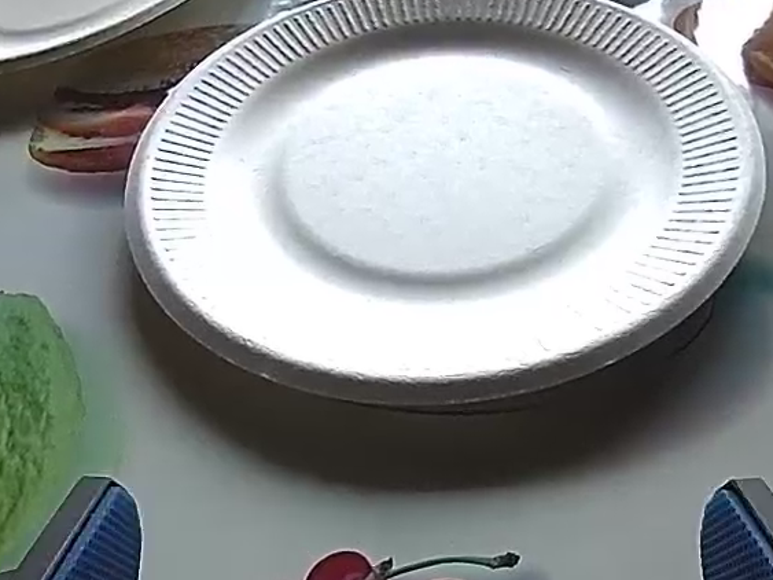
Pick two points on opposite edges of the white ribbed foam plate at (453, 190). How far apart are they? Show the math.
True size: about 17.0 cm
Edge pixels: (126, 218), (762, 165)
Apparent size = sqrt((762 - 126)^2 + (218 - 165)^2) = 638 px
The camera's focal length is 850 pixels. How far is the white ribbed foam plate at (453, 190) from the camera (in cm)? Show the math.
Depth = focal length * true size / apparent size = 850 * 17.0 / 638 = 22.6 cm
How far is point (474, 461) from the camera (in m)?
0.173
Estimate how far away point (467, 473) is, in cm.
17.1
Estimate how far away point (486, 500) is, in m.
0.167
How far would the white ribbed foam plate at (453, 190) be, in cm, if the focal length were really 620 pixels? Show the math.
Depth = focal length * true size / apparent size = 620 * 17.0 / 638 = 16.5 cm
